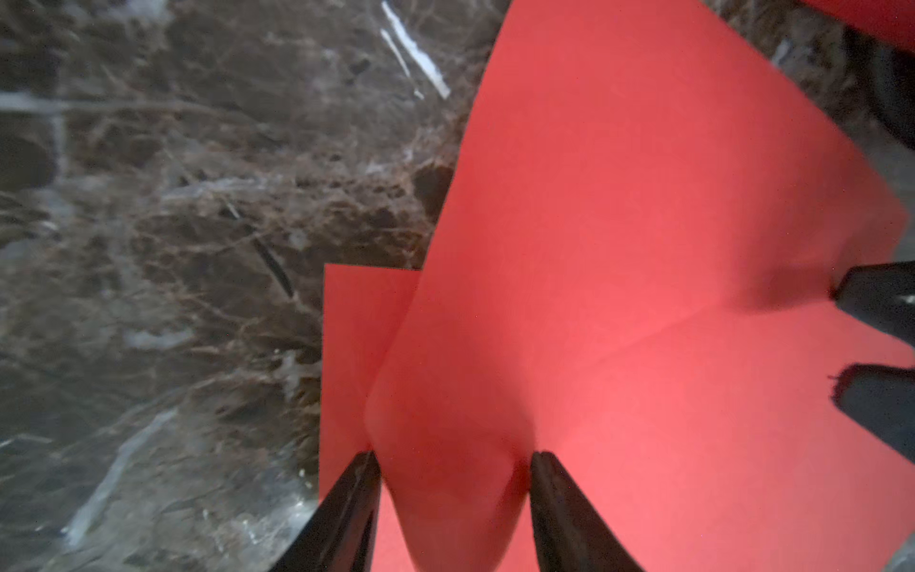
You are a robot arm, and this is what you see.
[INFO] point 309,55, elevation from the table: 0 millimeters
